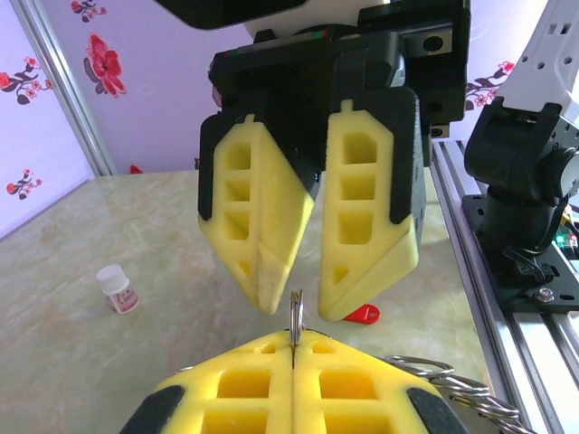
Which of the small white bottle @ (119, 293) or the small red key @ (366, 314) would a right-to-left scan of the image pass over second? the small white bottle
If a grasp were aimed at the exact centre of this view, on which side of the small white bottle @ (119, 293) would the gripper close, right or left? right
